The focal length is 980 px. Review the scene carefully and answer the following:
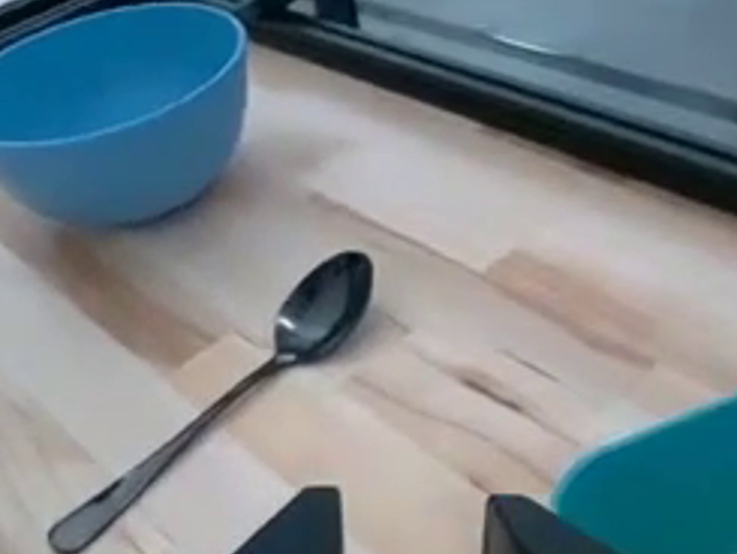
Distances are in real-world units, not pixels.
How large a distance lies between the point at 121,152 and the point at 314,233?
97mm

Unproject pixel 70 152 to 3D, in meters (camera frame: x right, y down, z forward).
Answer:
(-0.132, -0.054, 0.432)

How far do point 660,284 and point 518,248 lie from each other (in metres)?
0.064

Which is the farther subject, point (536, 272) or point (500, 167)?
point (500, 167)

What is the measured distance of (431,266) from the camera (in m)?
0.437

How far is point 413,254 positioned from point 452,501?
0.146 meters

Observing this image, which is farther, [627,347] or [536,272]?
[536,272]

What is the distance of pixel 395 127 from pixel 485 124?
0.049m

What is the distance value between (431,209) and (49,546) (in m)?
0.235

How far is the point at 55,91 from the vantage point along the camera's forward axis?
539 millimetres

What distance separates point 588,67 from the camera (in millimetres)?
2454

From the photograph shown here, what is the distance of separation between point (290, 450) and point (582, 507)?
135 millimetres

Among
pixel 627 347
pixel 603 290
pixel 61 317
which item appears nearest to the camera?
pixel 627 347

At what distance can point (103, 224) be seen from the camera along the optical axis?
48.1cm

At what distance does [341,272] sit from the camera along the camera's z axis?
0.410 meters

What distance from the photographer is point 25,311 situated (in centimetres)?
45.7

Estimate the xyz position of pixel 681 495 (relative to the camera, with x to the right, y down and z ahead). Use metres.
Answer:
(0.087, 0.061, 0.272)

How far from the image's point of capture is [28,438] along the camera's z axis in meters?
0.386

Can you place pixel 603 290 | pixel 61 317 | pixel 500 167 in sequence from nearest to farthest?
pixel 603 290
pixel 61 317
pixel 500 167

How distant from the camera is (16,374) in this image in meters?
0.420

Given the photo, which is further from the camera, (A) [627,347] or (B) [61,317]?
(B) [61,317]

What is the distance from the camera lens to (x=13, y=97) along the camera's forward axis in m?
0.522

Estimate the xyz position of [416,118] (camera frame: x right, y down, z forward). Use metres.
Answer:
(0.025, -0.085, 0.544)
